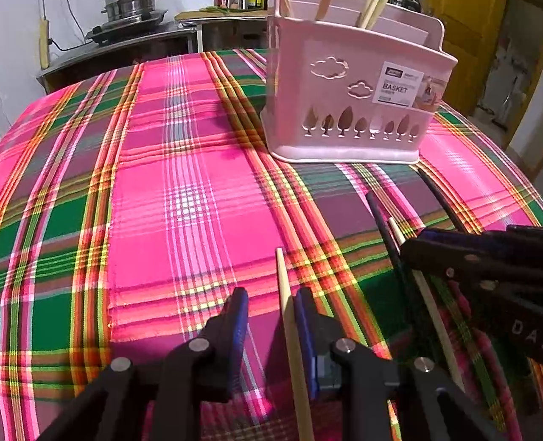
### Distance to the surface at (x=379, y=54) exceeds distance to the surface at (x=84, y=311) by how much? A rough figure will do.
0.03 m.

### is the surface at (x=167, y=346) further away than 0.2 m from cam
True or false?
False.

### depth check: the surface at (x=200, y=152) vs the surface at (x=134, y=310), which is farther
The surface at (x=200, y=152).

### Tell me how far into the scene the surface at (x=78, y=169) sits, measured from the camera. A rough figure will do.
0.19 m.

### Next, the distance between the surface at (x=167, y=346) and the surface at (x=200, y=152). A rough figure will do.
0.15 m.

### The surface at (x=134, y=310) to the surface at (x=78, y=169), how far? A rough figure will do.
0.16 m.

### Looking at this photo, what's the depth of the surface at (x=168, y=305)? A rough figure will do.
0.12 m.

